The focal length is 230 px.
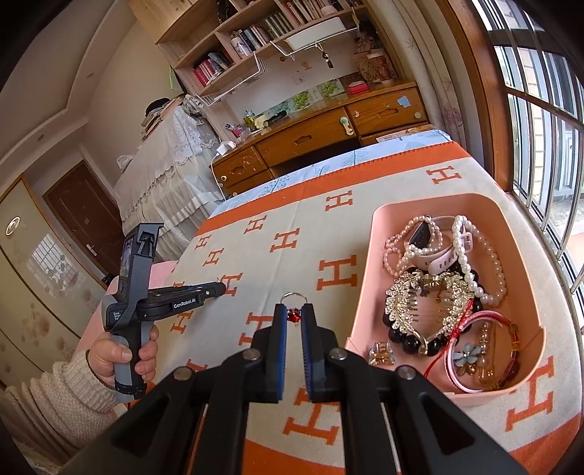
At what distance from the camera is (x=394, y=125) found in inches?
30.62

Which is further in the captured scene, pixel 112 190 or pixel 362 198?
pixel 112 190

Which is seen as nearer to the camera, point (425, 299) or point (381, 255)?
point (425, 299)

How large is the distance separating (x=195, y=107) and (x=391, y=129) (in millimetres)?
1147

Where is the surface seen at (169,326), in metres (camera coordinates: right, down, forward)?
(-0.218, 0.131, 0.336)

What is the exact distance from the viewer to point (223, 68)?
1.03 metres

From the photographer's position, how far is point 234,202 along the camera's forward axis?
24.52 inches

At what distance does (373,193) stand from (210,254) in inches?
13.28

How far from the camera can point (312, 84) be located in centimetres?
115.5

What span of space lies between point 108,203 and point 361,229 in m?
3.64

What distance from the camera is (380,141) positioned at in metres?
0.69

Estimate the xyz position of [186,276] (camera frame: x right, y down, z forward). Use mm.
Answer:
(-226, 52, 436)

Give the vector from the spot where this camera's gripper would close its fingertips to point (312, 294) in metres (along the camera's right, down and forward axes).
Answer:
(0.021, 0.010, 0.110)

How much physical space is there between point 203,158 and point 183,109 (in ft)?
1.27

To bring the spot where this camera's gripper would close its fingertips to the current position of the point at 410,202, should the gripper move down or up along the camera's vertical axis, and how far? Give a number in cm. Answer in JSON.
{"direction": "up", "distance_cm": 8.5}

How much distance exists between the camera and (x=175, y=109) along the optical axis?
1105mm

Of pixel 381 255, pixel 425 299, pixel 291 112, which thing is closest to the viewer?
pixel 425 299

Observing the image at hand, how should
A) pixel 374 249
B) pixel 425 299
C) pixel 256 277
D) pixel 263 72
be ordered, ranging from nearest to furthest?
pixel 425 299
pixel 374 249
pixel 256 277
pixel 263 72

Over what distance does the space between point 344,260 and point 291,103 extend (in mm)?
1455

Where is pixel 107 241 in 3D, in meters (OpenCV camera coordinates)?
(-2.674, -0.156, 2.401)

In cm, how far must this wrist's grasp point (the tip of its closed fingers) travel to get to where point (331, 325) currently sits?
8.5

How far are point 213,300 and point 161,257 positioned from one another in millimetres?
1842

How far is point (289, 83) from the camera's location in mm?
1178

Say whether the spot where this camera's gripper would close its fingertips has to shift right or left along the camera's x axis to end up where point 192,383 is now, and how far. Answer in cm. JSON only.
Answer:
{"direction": "left", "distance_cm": 3.5}

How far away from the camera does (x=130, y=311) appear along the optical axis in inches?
6.94

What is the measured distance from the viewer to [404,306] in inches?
5.95

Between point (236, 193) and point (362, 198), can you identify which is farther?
point (236, 193)
